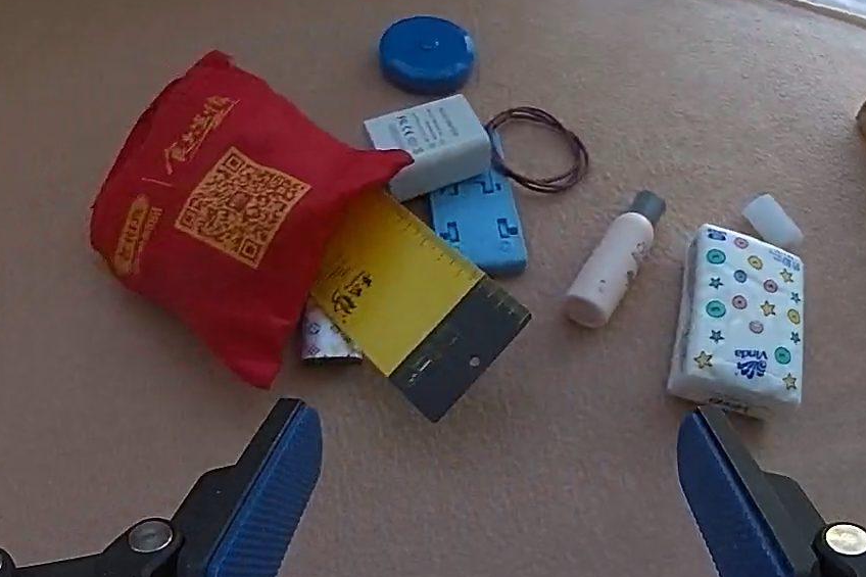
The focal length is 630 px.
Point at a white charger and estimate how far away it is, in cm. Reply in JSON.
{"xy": [426, 143], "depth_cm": 25.6}
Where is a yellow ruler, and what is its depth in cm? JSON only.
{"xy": [421, 306], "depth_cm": 21.9}
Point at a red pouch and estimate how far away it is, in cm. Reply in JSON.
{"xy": [227, 199], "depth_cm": 20.0}
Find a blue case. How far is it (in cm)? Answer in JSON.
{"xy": [482, 225], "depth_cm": 26.6}
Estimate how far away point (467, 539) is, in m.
0.205
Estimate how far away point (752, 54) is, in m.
0.382
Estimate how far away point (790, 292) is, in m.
0.252
